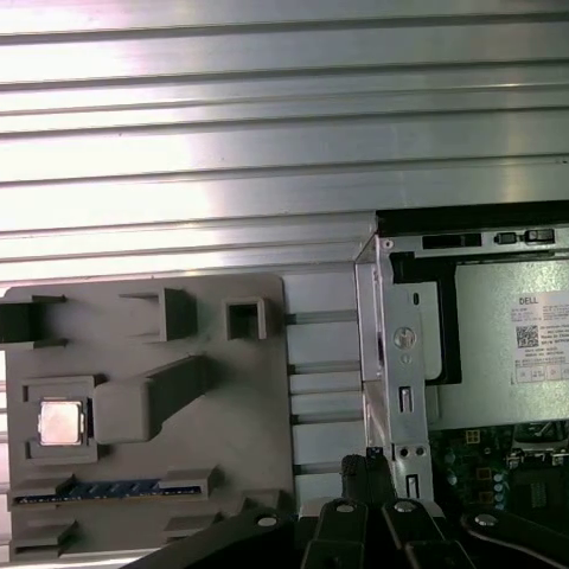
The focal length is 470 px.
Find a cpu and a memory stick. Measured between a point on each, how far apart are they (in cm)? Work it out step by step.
Cpu: pixel (61, 422), depth ≈ 34.9 cm
Memory stick: pixel (113, 486), depth ≈ 35.1 cm
Offset in the image plane ≈ 6.2 cm
Depth offset = 35.1 − 34.9 = 0.2 cm
Total distance = √(offset in the image plane² + depth offset²) = √(6.2² + 0.2²) = 6.2 cm
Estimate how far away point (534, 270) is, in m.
0.220
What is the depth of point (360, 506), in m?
0.111
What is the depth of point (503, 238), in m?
0.210
